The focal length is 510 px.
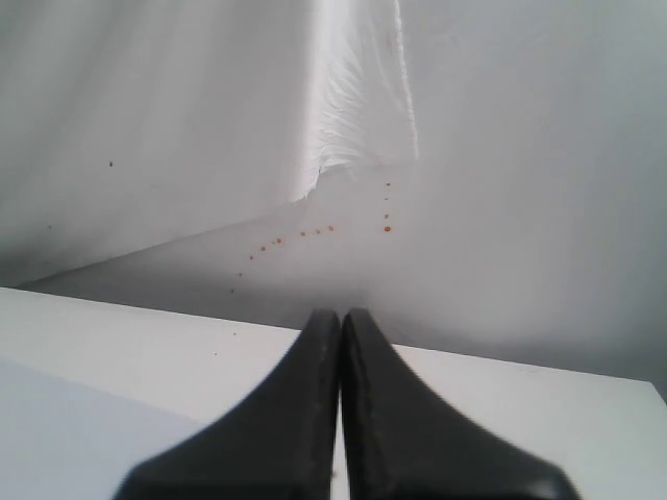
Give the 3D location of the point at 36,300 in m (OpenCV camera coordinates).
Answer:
(-0.419, 0.102, 0.736)

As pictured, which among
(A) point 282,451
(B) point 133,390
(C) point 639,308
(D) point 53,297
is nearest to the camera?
(A) point 282,451

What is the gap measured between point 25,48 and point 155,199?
0.271m

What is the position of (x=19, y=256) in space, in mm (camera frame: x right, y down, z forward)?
(-512, 46, 848)

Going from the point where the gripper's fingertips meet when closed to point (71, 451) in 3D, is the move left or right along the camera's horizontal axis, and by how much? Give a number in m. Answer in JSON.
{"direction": "left", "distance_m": 0.239}

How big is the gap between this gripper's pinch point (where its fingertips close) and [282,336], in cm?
58.4

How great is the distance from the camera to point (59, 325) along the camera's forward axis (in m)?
0.676

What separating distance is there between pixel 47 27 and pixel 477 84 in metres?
0.586

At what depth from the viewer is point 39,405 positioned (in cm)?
52.7

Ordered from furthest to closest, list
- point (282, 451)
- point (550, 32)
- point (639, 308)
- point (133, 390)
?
point (639, 308), point (550, 32), point (133, 390), point (282, 451)

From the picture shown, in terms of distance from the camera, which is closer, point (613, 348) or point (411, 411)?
point (411, 411)

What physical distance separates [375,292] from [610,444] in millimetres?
332

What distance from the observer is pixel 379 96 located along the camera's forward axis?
663mm

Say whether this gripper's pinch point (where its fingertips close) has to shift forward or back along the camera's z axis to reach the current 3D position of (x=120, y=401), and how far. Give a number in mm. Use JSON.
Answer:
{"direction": "forward", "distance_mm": 421}

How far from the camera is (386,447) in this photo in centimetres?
6.2

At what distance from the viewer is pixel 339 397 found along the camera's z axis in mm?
104

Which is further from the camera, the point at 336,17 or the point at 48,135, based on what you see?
the point at 48,135

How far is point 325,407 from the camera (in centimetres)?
7.4

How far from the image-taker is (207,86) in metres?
0.687

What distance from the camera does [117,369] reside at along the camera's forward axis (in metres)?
0.594

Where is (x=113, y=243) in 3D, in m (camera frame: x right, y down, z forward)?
(-0.343, 0.023, 0.808)

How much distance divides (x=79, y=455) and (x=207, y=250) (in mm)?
355

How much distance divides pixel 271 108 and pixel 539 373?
1.573 ft

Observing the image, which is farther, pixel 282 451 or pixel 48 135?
pixel 48 135

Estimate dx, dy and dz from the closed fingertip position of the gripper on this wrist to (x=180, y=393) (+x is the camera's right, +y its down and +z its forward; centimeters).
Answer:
(-16.6, 14.5, 44.2)

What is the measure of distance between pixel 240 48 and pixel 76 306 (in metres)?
0.423

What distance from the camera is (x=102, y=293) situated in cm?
84.3
